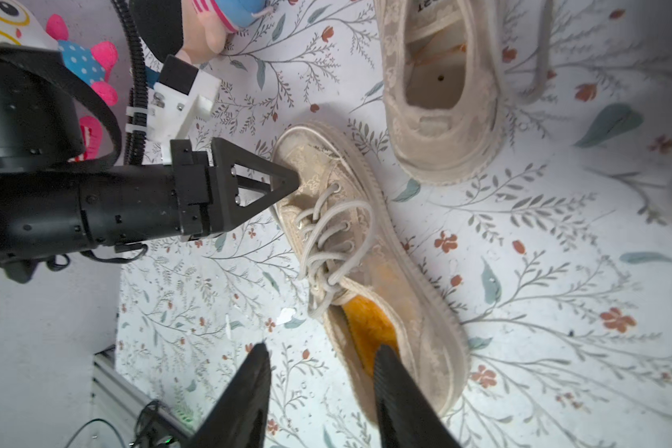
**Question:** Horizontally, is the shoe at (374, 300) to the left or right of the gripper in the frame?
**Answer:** right

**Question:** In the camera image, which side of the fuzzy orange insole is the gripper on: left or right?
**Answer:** left

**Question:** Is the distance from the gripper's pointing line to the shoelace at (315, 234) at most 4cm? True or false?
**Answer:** True

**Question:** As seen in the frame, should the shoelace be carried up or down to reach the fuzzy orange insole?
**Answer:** down

